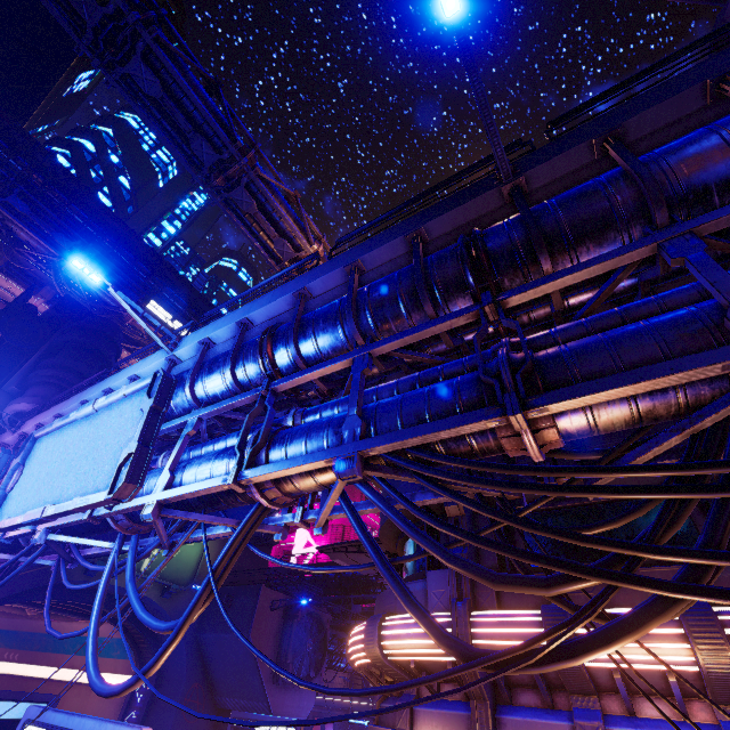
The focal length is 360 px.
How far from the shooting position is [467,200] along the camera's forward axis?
7.01 meters

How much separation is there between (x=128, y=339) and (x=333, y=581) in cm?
3869

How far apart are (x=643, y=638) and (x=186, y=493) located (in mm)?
7942

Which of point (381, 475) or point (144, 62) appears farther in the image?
point (144, 62)

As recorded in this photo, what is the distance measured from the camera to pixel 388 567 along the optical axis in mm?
5176

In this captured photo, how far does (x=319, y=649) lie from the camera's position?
2584 cm

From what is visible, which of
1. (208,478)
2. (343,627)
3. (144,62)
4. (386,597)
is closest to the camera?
(208,478)

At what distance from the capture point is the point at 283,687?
23.0 meters

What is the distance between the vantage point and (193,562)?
2502cm

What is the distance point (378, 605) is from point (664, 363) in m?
8.35

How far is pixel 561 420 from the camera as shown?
484cm

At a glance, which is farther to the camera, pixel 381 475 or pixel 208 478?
pixel 208 478

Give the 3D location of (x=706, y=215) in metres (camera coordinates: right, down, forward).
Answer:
(4.53, -1.99, 4.84)

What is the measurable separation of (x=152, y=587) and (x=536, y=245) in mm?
28447

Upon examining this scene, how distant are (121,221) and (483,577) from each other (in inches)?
2069

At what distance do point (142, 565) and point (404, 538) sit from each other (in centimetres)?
2052

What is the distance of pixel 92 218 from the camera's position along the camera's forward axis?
42.2 metres

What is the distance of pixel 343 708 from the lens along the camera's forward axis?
4334cm

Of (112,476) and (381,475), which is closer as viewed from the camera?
(381,475)

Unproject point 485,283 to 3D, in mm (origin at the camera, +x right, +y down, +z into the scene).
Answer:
(2066, -1400, 6266)

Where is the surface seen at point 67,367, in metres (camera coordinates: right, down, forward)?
(-16.66, 0.16, 20.47)

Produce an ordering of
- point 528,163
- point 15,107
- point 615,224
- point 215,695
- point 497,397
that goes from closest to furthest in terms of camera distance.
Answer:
point 497,397, point 615,224, point 528,163, point 215,695, point 15,107

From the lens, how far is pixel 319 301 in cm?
905
